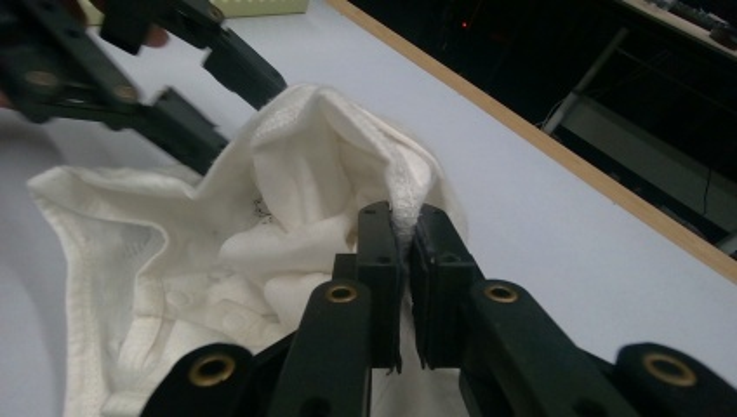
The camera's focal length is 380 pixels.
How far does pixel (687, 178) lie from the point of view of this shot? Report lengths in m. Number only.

1.43

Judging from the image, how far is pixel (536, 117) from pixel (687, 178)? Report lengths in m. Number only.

0.60

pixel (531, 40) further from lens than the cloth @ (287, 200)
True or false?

True.

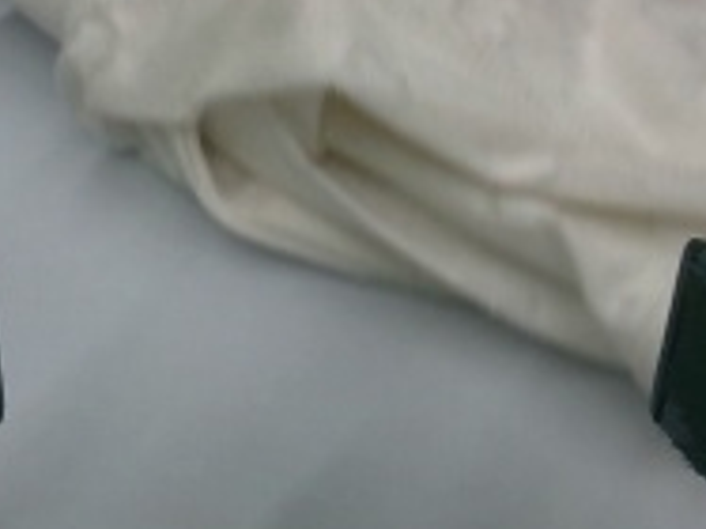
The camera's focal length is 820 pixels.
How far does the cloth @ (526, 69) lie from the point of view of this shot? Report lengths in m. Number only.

0.15

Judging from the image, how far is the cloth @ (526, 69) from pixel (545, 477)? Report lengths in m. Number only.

0.07

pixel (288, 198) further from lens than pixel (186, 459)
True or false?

True.

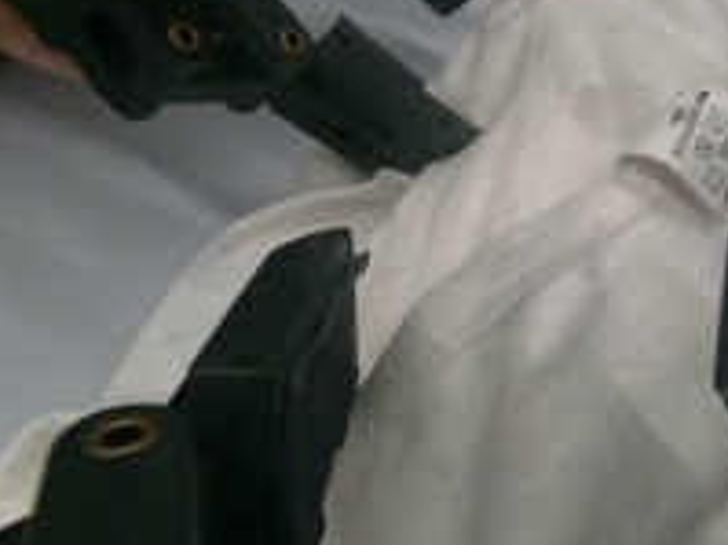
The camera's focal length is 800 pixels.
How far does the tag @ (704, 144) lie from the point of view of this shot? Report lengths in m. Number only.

0.13

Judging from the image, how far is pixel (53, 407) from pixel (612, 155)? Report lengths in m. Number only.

0.11

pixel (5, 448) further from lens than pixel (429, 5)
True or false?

False.

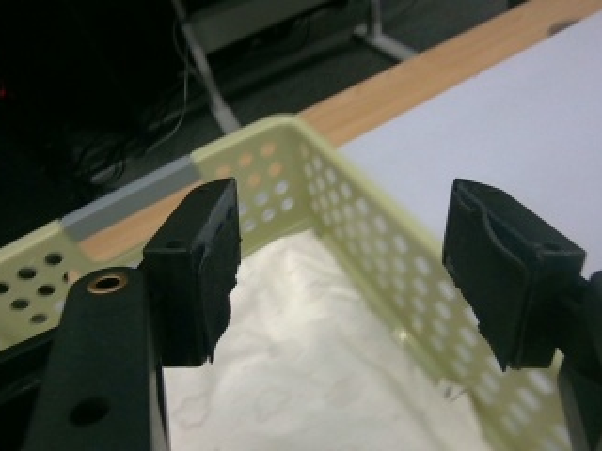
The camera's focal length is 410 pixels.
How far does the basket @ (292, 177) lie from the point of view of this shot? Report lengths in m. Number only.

0.27

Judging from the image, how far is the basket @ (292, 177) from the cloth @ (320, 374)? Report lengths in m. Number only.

0.13

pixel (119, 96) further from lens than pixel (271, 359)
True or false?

True.

